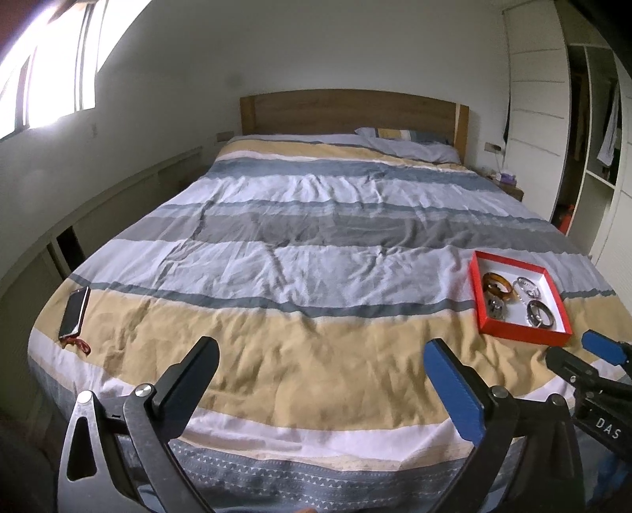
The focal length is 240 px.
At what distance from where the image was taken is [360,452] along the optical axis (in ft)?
0.64

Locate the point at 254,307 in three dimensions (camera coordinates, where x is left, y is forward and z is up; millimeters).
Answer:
(105, 372, -60)

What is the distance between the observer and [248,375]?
0.28 metres

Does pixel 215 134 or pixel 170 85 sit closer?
pixel 170 85

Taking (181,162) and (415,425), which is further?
(181,162)

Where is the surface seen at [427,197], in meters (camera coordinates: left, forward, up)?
(-0.390, 0.806, 0.262)

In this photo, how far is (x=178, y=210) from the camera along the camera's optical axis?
2.350 feet

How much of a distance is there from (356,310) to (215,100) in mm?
2147

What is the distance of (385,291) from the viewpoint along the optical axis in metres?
0.40

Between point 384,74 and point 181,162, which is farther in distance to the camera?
point 181,162

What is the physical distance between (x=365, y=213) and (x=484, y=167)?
1868mm

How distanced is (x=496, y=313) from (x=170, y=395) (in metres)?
0.47

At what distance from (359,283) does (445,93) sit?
6.540 feet

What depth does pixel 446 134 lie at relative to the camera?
1.56 metres

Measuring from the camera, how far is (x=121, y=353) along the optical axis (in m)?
0.28

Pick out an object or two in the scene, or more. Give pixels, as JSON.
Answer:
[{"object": "phone", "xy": [74, 314]}]

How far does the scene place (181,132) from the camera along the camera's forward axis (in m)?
1.49

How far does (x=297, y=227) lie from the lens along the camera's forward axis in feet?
1.95
